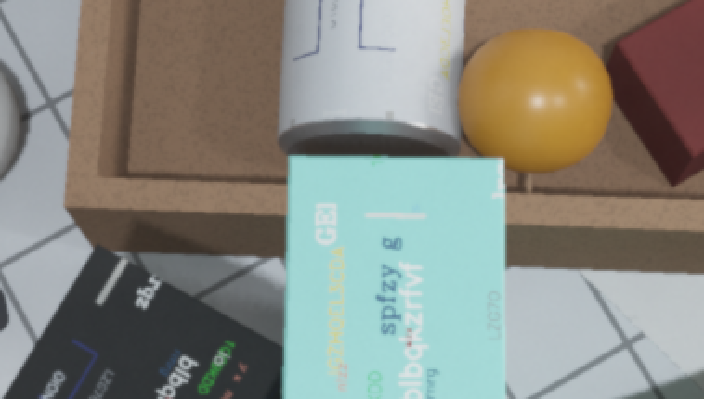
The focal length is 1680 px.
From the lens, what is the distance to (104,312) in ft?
1.635

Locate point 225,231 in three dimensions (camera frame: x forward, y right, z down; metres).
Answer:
(0.665, -0.050, 0.013)

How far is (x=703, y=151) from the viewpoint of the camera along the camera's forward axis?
66.6 centimetres

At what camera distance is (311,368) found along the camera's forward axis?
41.3 centimetres

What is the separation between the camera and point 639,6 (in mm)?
733

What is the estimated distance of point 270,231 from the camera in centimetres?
66.2

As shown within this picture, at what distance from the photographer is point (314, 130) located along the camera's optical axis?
0.652 meters

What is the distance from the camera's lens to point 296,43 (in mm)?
668

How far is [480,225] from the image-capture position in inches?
16.62
